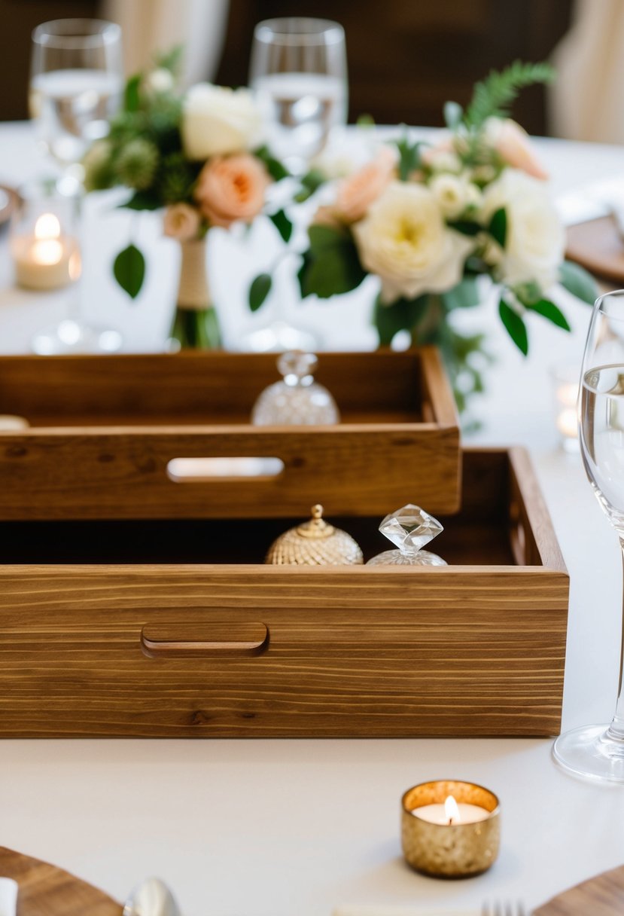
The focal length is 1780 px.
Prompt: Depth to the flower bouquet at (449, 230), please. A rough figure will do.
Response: 1100 millimeters.

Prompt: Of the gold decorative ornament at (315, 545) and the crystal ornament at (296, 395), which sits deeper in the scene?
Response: The crystal ornament.

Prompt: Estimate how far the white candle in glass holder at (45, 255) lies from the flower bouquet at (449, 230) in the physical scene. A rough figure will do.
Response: 395 millimeters.

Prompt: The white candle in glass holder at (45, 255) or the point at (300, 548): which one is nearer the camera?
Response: The point at (300, 548).

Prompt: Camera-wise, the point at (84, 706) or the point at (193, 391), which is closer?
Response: The point at (84, 706).

